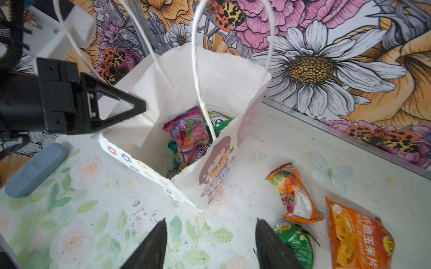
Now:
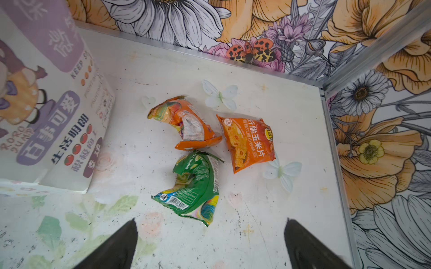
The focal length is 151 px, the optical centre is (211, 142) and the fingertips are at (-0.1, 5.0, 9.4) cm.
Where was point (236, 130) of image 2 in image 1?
[345, 222]
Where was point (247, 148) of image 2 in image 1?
[355, 247]
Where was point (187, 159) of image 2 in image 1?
[290, 232]
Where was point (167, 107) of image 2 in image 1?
[284, 176]
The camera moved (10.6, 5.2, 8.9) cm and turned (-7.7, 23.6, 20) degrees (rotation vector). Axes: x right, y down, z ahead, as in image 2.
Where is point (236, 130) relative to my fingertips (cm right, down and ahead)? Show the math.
Match in image 1: (345, 222)
Lens distortion: small
Without the rotation = (345, 222) rotated by (7.7, -23.6, -20) degrees = (268, 155)
Shift in x = 268 - 236 = 32 px
Pixels from centre = 268 - 211 = 57 px
Depth = (focal length · move right - pixels from centre · move ahead) / shift = (151 · 10.6 - 57 · 8.9) / 32 = (1600.6 - 507.3) / 32 = 1093.3 / 32 = 34.2 cm
Right of the camera ≈ 5.7 cm
Down from the camera ≈ -2.5 cm
Offset = (right, down, depth) - fingertips = (5.7, -2.5, 34.2) - (-0.1, 5.0, 9.4) = (5.8, -7.5, 24.8) cm
If I closed now, would that point be between the fingertips? no
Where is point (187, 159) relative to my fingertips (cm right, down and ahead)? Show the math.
Match in image 1: (290, 232)
Lens distortion: small
Without the rotation = (290, 232) rotated by (7.7, -23.6, -20) degrees = (238, 180)
Shift in x = 238 - 187 = 51 px
Pixels from centre = 238 - 211 = 27 px
Depth = (focal length · move right - pixels from centre · move ahead) / shift = (151 · 10.6 - 27 · 8.9) / 51 = (1600.6 - 240.3) / 51 = 1360.3 / 51 = 26.7 cm
Right of the camera = (x - centre x) · depth / focal length = (187 - 211) · 26.7 / 151 = -4.2 cm
Down from the camera = (y - centre y) · depth / focal length = (159 - 142) · 26.7 / 151 = 3.0 cm
Offset = (right, down, depth) - fingertips = (-4.2, 3.0, 26.7) - (-0.1, 5.0, 9.4) = (-4.1, -2.0, 17.3) cm
If I closed now, would that point be between the fingertips? no
